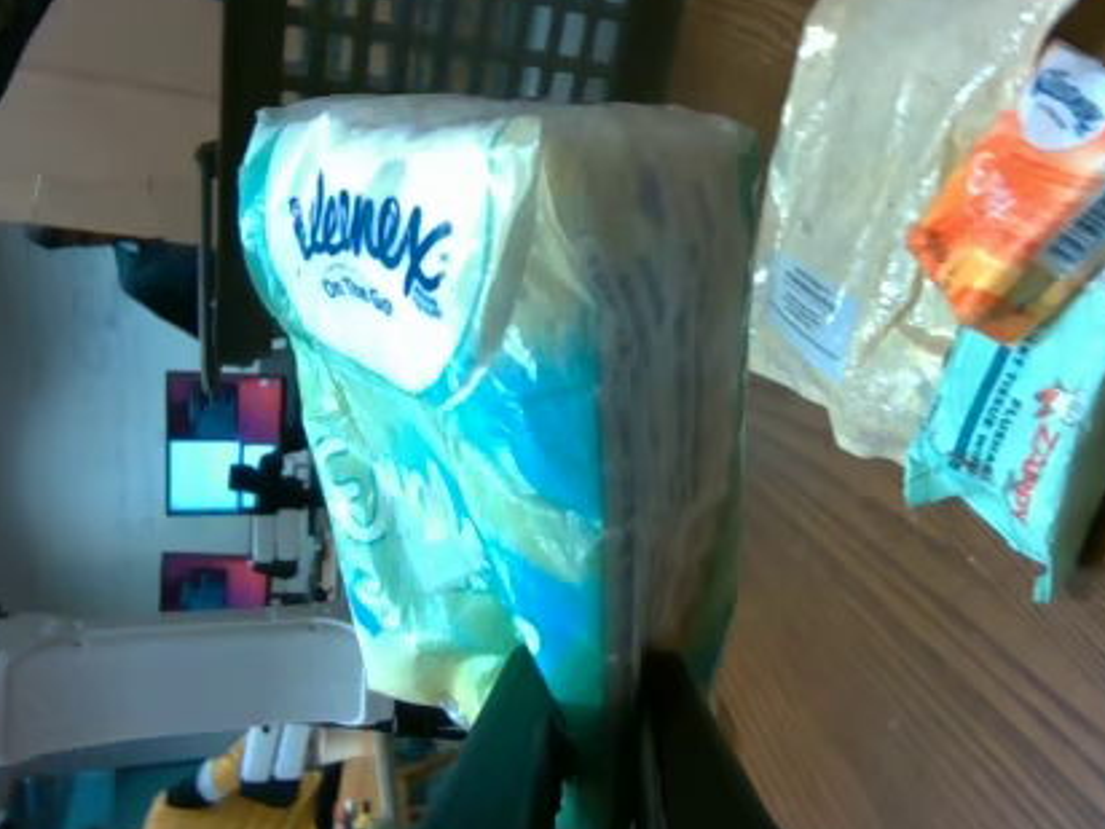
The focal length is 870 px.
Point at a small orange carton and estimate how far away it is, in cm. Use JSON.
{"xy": [1087, 159], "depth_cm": 22.9}
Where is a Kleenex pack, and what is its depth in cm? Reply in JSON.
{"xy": [497, 245], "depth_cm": 7.2}
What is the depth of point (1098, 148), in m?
0.228
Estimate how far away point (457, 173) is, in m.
0.074
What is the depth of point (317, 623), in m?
0.469
